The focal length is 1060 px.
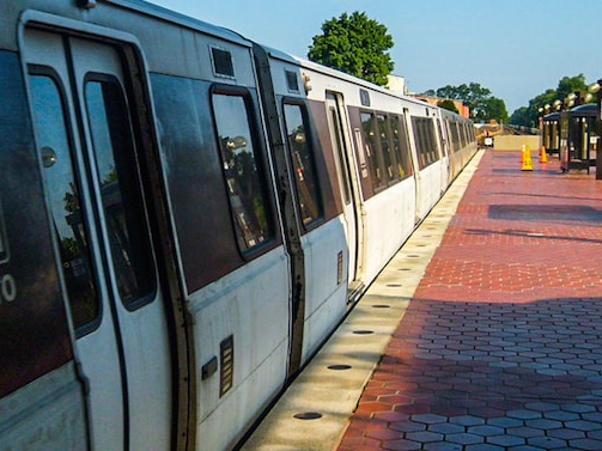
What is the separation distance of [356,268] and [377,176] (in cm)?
251

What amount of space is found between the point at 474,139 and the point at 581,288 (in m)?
56.7

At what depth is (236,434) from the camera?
5.59 m

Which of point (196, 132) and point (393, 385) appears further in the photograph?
point (393, 385)

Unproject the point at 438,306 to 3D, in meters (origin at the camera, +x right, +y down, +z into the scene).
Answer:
(1.36, 0.81, 10.54)

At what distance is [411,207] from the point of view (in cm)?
1614

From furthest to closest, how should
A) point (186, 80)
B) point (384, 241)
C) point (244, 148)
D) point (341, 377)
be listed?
1. point (384, 241)
2. point (341, 377)
3. point (244, 148)
4. point (186, 80)

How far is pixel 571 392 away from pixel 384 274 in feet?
18.3

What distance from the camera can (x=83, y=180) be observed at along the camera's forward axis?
3715 millimetres

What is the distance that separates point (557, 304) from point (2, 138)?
8422mm

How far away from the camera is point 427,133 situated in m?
23.4

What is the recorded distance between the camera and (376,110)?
13.4 meters

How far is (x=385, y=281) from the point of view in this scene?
1213 cm

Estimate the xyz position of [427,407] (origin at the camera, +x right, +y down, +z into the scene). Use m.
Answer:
(0.82, 1.17, 6.84)

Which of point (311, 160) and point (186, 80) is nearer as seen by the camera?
point (186, 80)

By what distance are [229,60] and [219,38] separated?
0.21 meters

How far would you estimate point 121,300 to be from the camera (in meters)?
3.89

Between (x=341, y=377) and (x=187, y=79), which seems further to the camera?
(x=341, y=377)

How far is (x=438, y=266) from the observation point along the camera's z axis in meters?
13.6

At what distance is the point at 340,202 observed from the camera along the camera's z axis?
9289 mm

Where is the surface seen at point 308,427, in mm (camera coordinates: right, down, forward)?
(42, 1192, 6256)

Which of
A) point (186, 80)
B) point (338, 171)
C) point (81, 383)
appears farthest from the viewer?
point (338, 171)

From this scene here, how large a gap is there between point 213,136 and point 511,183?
27819 millimetres
